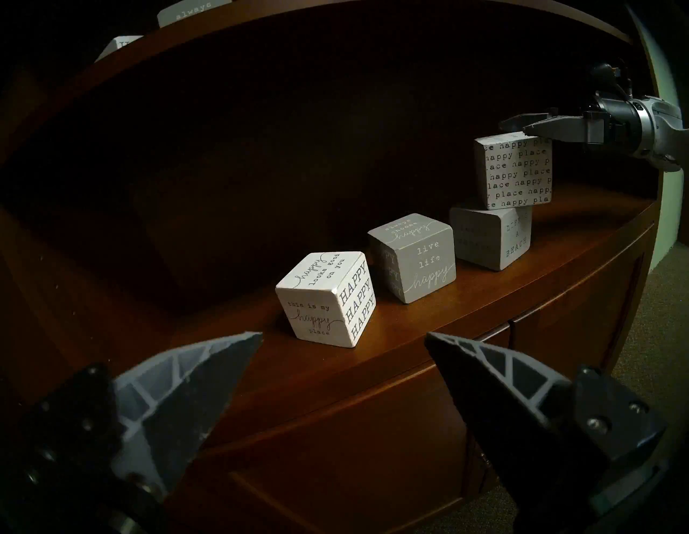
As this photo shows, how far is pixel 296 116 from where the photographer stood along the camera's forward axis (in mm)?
413

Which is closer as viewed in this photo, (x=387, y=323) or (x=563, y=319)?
(x=387, y=323)

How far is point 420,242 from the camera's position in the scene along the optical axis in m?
0.28

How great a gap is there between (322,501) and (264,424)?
246 mm

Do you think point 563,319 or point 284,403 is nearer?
point 284,403

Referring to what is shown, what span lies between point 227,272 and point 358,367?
34.3 cm

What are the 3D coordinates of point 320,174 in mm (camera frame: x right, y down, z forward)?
(-38, -163, 460)

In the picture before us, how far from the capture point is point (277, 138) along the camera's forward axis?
0.42m

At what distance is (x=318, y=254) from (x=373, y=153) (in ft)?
0.84

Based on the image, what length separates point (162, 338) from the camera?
367 mm

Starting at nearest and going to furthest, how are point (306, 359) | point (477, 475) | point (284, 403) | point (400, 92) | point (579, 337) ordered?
1. point (284, 403)
2. point (306, 359)
3. point (579, 337)
4. point (400, 92)
5. point (477, 475)

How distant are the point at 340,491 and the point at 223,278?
416mm

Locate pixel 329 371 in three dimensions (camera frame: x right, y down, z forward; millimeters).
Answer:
(-12, 105, 255)

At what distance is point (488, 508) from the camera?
59.3 cm

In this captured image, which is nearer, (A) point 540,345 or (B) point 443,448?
(A) point 540,345

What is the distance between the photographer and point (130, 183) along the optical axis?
1.265ft

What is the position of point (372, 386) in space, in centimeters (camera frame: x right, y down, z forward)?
(3.2, 12.8, 26.9)

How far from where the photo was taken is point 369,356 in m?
0.26

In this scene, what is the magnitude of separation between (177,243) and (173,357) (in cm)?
44.4

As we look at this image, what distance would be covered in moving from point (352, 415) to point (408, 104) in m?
0.50

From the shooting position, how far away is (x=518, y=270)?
1.005 feet

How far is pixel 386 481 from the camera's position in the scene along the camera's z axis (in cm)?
38.6

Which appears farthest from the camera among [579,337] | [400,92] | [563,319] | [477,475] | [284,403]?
[477,475]
